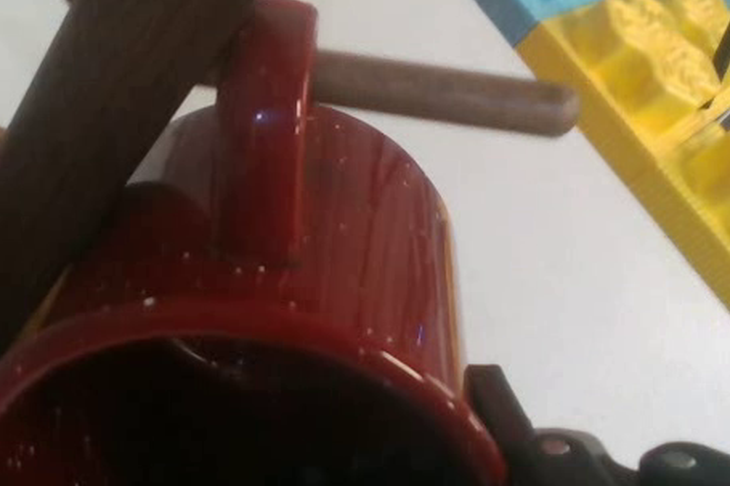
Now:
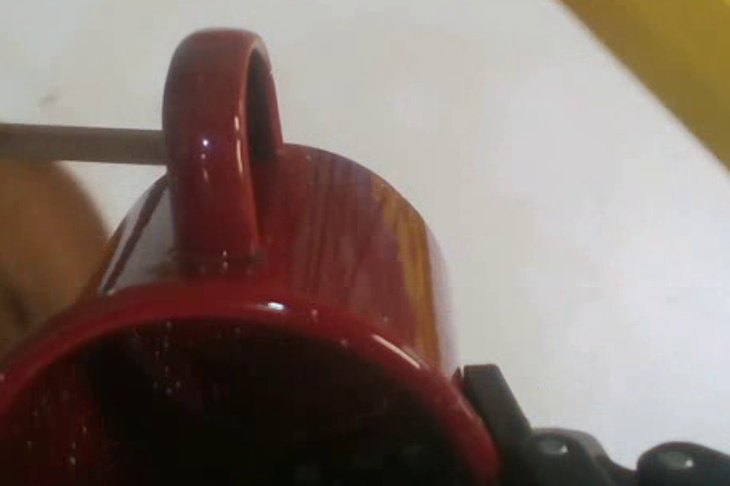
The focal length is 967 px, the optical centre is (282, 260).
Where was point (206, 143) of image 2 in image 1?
moved
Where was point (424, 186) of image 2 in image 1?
[530, 364]
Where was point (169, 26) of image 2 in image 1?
hidden
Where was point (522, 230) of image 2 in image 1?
[632, 435]
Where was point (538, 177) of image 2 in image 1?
[639, 378]
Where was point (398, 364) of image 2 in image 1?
moved
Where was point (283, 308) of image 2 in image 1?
moved
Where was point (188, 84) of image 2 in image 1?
moved
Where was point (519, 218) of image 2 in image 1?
[628, 422]
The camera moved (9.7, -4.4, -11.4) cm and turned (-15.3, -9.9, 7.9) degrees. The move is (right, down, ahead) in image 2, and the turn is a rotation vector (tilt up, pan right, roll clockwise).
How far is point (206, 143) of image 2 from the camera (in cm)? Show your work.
Match in image 1: it moved, so can't triangulate
Estimated depth ≈ 13.3 cm
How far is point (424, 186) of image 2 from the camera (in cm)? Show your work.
Match in image 1: (530, 364)
Lens distortion: small
With the camera's turn undone = (530, 364) rotated by (15.3, 9.9, -7.9) degrees = (718, 52)
Disparity in x = 718 - 424 = 294 px
Pixels from centre = 718 - 282 = 436 px
Depth = (focal length * move right - pixels from centre * move ahead) / disparity = (967 * 9.7 - 436 * (-11.4)) / 294 = (9379.9 - (-4970.4)) / 294 = 14350.3 / 294 = 48.8 cm
